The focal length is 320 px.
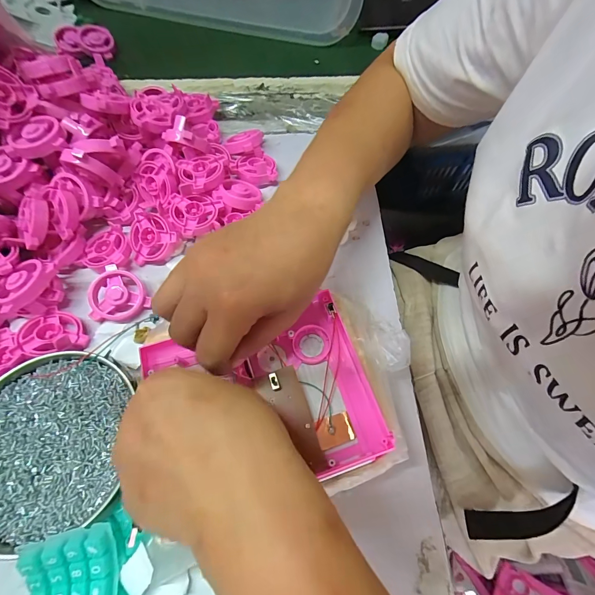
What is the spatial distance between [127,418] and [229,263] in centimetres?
9.6

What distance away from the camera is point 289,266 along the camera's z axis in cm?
18.4

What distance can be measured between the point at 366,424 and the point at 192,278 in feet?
0.534

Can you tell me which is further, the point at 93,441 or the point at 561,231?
the point at 93,441

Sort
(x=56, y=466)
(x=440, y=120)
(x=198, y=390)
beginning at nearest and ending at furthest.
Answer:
(x=198, y=390)
(x=56, y=466)
(x=440, y=120)

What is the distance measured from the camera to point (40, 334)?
0.280 meters

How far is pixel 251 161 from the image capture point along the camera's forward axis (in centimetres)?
38.8

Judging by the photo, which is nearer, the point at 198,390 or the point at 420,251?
the point at 198,390

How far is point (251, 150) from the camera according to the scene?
0.387 meters

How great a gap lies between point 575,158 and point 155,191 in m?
0.363

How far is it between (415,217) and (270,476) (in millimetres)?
998

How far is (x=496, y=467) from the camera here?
315 mm

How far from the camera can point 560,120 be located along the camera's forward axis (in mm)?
191

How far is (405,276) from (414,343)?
0.088 m

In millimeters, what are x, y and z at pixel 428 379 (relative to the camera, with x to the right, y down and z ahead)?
(139, 88, 341)

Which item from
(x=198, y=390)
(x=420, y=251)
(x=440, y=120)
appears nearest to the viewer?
(x=198, y=390)

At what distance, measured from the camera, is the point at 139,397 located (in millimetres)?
169

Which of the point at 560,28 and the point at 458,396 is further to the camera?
the point at 458,396

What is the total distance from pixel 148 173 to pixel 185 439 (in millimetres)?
313

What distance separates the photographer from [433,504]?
0.811 ft

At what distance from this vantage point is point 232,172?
0.381 meters

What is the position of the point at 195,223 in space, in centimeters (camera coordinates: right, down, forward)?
(-10.5, -7.7, 33.1)

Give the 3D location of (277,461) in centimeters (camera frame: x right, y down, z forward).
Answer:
(-0.8, 6.8, 13.2)
